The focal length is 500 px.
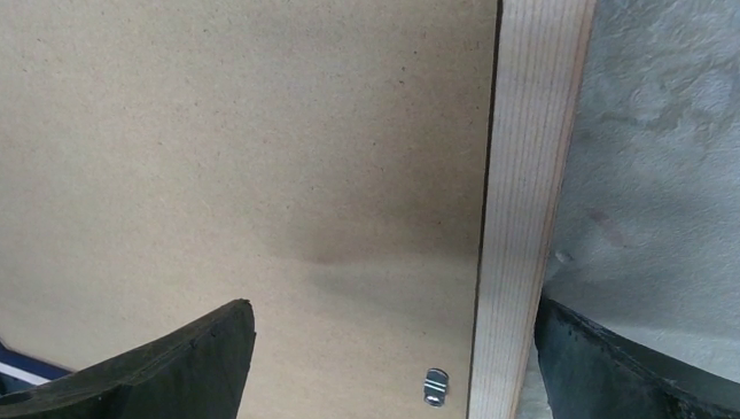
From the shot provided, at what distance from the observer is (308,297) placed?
0.598 feet

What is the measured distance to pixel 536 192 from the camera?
108 millimetres

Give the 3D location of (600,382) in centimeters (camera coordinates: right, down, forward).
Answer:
(4.6, 3.4, 9.5)

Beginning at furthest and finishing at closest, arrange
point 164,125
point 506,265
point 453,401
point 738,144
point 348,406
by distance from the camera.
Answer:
point 348,406 → point 453,401 → point 164,125 → point 506,265 → point 738,144

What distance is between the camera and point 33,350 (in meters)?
0.327

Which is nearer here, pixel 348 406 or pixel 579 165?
pixel 579 165

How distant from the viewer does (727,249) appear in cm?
11.3

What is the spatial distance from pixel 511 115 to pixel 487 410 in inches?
4.31

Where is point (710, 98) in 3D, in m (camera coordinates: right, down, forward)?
(0.068, -0.022, 0.096)

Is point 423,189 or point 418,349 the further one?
point 418,349

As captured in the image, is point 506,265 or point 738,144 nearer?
point 738,144

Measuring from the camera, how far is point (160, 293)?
0.224 meters

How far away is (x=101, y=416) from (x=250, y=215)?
3.87 inches

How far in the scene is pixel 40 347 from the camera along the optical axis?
31.9 centimetres

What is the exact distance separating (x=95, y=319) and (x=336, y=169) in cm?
19.6

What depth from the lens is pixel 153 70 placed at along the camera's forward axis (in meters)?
0.148

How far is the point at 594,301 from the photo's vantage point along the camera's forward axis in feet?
0.452

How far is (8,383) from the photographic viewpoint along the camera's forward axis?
0.424m

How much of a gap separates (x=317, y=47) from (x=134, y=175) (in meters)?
0.095

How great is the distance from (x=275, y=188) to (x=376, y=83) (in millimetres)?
52

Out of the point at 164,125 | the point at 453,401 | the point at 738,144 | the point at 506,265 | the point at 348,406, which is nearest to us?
the point at 738,144

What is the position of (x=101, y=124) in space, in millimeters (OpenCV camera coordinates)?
(-89, -28, 171)

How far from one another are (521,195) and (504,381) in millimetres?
71
